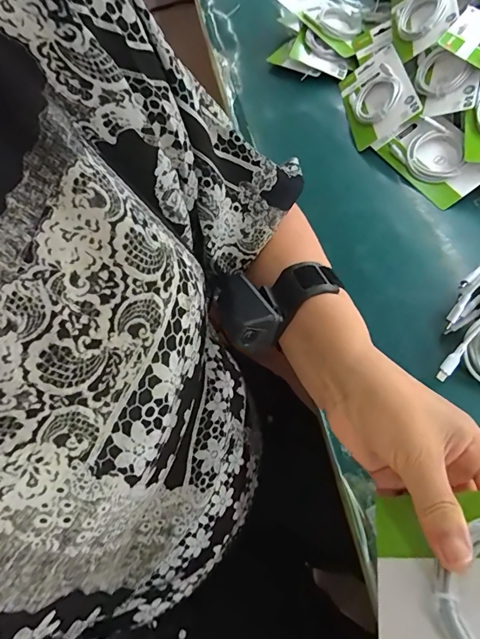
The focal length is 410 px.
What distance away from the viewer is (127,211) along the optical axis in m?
0.211

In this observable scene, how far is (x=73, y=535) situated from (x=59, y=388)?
7.0 centimetres

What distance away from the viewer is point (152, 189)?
24.3 centimetres

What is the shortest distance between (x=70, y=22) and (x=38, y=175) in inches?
2.64

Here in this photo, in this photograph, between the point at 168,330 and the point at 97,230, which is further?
the point at 168,330

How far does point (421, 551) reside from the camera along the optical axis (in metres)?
0.224

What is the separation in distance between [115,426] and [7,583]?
0.072 m

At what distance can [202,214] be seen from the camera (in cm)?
29.9

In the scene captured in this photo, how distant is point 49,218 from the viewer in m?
0.197

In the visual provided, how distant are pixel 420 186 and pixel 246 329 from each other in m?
0.388

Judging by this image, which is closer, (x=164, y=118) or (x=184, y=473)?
(x=164, y=118)

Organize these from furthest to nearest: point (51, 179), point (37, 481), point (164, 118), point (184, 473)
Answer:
point (184, 473)
point (164, 118)
point (37, 481)
point (51, 179)

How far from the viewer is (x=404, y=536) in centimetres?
23.3

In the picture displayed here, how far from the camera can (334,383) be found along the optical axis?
0.255 metres

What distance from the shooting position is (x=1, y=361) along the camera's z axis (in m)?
0.189

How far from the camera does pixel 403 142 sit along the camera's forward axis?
54.5 centimetres

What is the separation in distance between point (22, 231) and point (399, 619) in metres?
0.259

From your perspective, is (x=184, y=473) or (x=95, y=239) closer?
(x=95, y=239)

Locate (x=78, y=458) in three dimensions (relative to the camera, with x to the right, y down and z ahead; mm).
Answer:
(-78, 68, 224)

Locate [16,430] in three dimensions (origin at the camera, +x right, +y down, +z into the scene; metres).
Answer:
(-0.097, 0.048, 0.203)

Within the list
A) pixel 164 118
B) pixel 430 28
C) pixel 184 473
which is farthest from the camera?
pixel 430 28

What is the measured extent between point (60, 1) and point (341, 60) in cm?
61.6

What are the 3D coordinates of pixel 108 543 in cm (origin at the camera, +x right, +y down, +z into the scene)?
(-6.8, 12.0, 24.5)
